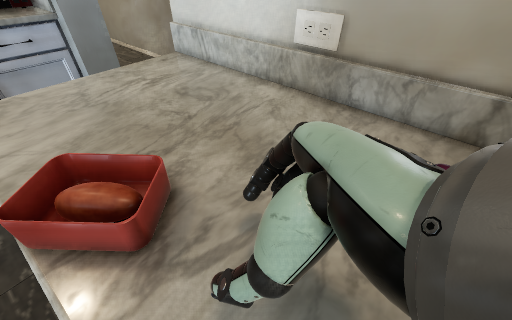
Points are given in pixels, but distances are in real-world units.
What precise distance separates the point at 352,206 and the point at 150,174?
35.6 centimetres

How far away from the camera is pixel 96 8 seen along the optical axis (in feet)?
5.238

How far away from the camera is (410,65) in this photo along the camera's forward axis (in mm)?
492

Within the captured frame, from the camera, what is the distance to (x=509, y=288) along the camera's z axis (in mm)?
33

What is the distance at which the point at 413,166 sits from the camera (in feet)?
0.232

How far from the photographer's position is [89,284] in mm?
267

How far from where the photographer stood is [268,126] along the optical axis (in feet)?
1.713

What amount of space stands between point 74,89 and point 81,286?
1.938 feet

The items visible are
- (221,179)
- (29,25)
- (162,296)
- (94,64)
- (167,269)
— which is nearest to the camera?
(162,296)

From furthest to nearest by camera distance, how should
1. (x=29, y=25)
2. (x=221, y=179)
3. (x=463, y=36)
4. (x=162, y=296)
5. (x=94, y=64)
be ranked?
(x=94, y=64), (x=29, y=25), (x=463, y=36), (x=221, y=179), (x=162, y=296)

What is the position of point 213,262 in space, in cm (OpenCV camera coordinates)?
(-5.1, 12.3, 28.8)

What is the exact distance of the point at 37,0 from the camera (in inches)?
61.42

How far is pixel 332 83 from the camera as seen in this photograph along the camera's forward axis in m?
0.593

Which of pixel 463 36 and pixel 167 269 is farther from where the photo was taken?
pixel 463 36

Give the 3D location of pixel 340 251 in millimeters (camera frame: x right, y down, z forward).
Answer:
(106, 115, 301)

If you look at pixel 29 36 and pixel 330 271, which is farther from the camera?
pixel 29 36

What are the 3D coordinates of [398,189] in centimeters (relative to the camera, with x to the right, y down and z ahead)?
(3.7, 0.8, 6.3)

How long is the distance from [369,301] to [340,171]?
0.249 meters

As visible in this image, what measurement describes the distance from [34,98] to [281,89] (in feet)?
2.087

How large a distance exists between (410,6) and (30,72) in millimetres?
2082

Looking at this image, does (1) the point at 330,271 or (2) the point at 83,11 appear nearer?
(1) the point at 330,271

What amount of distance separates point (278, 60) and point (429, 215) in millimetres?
671

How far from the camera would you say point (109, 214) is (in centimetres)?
30.0
